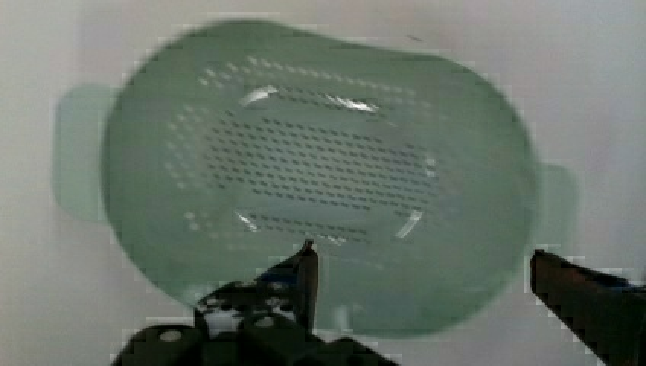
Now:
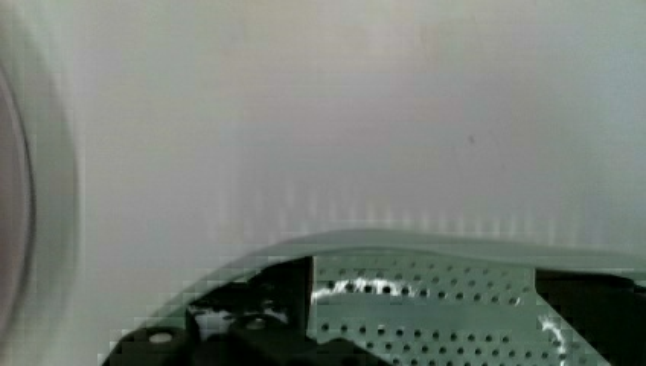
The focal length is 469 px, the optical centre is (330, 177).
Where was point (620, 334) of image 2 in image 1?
on the gripper
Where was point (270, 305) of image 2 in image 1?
on the gripper
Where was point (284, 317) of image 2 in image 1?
on the gripper
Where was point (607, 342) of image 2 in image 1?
on the gripper
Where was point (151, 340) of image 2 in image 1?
on the gripper
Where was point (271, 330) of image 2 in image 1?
on the gripper
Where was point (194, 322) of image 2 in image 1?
on the gripper
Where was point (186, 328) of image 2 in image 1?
on the gripper
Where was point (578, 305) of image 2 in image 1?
on the gripper
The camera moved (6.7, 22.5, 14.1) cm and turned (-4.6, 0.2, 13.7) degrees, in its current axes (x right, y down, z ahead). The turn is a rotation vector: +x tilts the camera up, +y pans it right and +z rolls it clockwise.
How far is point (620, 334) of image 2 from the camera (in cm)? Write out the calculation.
Match in image 1: it moves with the camera, so can't triangulate
Depth by eye ≈ 12.2 cm
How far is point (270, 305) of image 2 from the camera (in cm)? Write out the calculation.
Match in image 1: it moves with the camera, so can't triangulate
Depth by eye ≈ 11.7 cm
